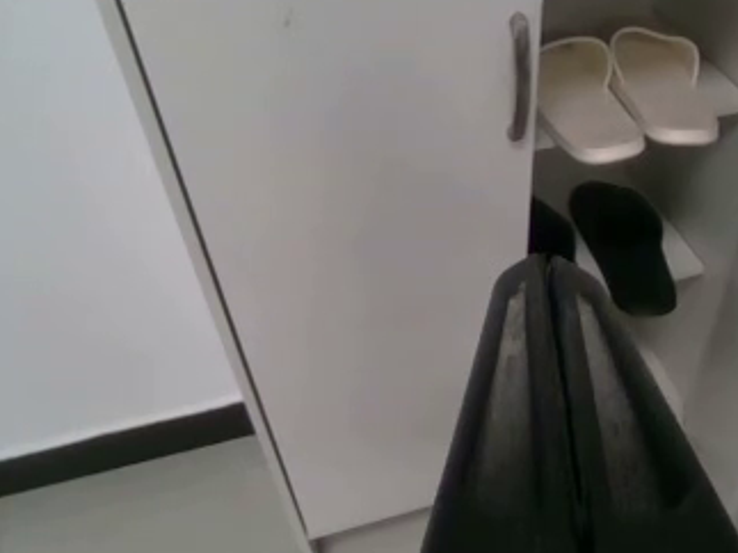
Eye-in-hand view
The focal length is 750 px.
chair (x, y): not visible
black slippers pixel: (622, 247)
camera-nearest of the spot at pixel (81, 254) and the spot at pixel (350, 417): the spot at pixel (350, 417)
